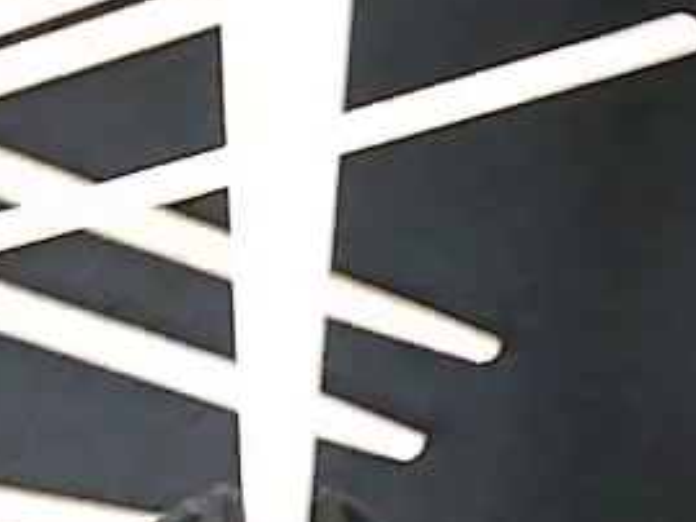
Input: What's the distance from my viewpoint to the surface at (94, 239)? Use a full sentence.
Output: The surface at (94, 239) is at a depth of 18.5 cm.
Input: Is the surface at (598, 412) more than 34 cm from where the picture was taken? True or false?
Output: False
Input: How far is the surface at (598, 112) from where the picture was taken? Use a full sentence.
Output: From the look of it, the surface at (598, 112) is 19.0 cm from the camera.
Input: At what distance from the camera does the surface at (122, 430) appear? Use a full sentence.
Output: The scene depth at the surface at (122, 430) is 18.8 cm.
Input: Checking: how far is the surface at (368, 127) from my camera right now? Use a full sentence.
Output: The z-distance from the camera to the surface at (368, 127) is 18.6 cm.
Input: distance between the surface at (598, 112) and the surface at (45, 3)? Use a full sentence.
Output: The distance of the surface at (598, 112) from the surface at (45, 3) is about 8.7 cm.
Input: From this vantage point, how far off is the surface at (45, 3)? Use a full sentence.
Output: The depth of the surface at (45, 3) is 18.1 cm.
Input: If you stretched a string from the surface at (133, 445) straight to the surface at (122, 430), how long would it be? Use a full sentence.
Output: The estimated distance from the surface at (122, 430) to the surface at (133, 445) is 0.3 cm.
